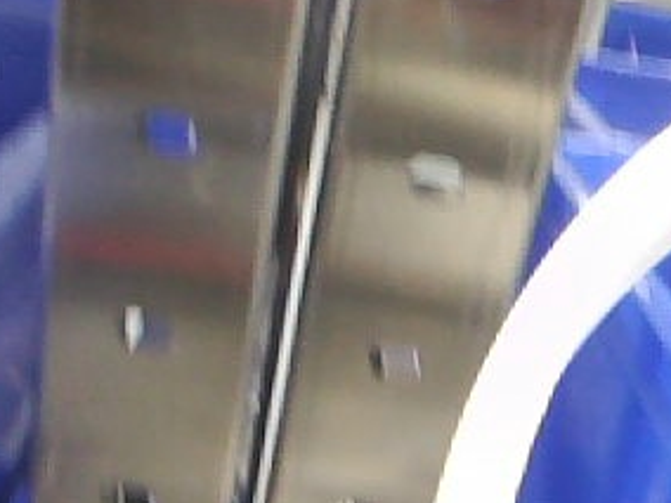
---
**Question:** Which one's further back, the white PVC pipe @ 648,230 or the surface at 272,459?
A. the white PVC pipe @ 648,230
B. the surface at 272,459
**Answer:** B

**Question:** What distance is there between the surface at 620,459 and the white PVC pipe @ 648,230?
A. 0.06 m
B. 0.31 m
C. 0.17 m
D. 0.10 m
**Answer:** B

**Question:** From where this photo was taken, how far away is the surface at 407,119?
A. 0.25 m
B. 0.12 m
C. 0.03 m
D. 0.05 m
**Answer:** A

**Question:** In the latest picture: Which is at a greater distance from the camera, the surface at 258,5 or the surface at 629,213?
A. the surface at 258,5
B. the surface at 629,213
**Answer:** A

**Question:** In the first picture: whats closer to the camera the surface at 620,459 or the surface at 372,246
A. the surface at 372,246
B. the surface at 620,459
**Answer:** A

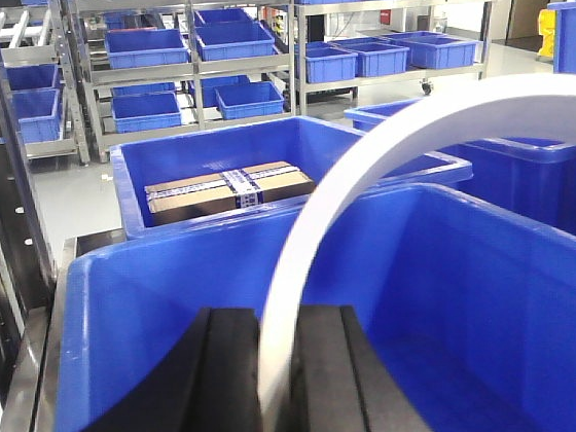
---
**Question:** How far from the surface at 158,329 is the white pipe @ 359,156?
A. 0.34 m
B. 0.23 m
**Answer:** A

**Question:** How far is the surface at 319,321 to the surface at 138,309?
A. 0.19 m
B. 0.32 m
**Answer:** B

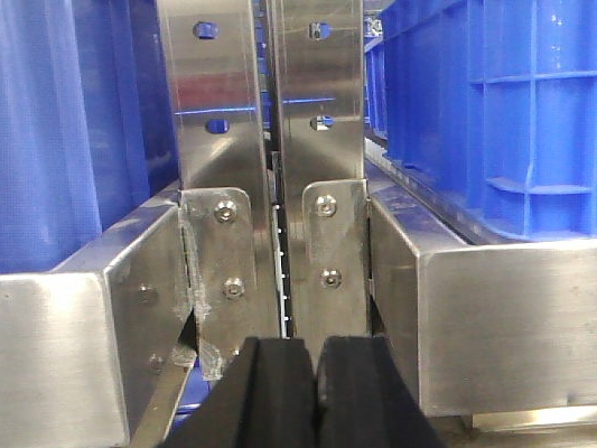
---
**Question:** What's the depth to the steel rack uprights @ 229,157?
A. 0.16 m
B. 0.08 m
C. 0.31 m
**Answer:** C

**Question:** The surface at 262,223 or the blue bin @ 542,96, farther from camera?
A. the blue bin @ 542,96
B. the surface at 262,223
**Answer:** B

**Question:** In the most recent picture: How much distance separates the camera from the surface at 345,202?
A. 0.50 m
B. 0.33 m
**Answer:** B

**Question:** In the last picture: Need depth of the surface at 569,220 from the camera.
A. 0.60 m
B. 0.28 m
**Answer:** B

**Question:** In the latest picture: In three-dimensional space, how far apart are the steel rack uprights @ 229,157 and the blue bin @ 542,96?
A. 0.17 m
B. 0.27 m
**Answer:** A

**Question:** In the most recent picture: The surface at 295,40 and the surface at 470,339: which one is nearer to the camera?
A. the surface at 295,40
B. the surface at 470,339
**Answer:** B

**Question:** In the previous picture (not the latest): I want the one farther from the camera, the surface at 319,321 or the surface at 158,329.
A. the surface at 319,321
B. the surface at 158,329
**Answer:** B

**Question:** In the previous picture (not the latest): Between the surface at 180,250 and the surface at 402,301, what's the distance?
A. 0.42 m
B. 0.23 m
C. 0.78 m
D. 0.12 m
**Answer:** B

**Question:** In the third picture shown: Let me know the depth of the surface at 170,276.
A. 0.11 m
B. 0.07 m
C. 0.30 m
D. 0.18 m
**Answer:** C

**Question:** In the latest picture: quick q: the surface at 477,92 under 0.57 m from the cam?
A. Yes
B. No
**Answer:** A

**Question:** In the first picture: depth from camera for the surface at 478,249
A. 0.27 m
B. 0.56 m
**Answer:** A

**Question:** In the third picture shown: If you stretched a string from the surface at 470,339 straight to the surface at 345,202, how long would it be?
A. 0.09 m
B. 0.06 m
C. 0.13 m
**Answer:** C

